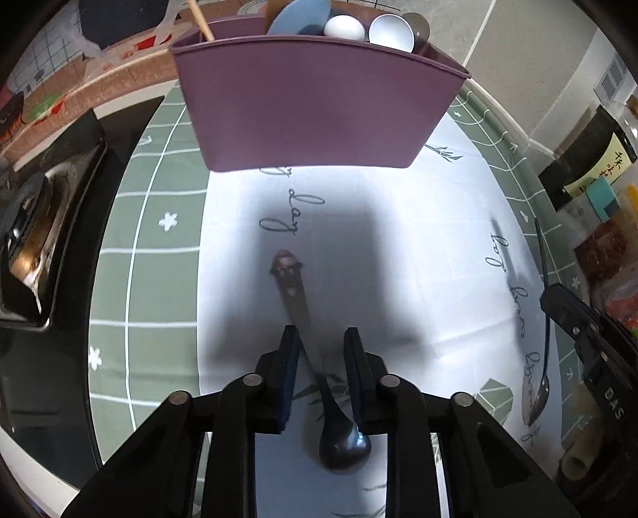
Please determine how far apart the dark metal spoon @ (x=307, y=343) and the purple utensil holder @ (x=315, y=104) are. I need it in centimeters. Digits only.
Answer:
14.0
Between the purple utensil holder @ (x=315, y=104) and the point at (x=210, y=228), which is nearer the lens?
Answer:
purple utensil holder @ (x=315, y=104)
What's the camera's distance to the dark metal spoon @ (x=307, y=343) in centimeters? Digits only.
Answer:
12.8
Is it the case that the point at (x=266, y=117) is closer to the camera than the point at (x=404, y=269)? Write 1 for yes and 0 for no.
Answer:
1
What's the camera's distance to the point at (x=359, y=112) in centimeters? Digits only.
Answer:
13.4
Tell me the distance between the point at (x=359, y=112) and the point at (x=135, y=190). I need it in centimeters. Digits only.
Answer:
17.5
Which is the more distant of the point at (x=360, y=263) and the point at (x=273, y=458)?
Answer:
point at (x=360, y=263)
Looking at this photo, what's the depth of the point at (x=135, y=190) in centimeters? Digits only.
Answer:
14.5
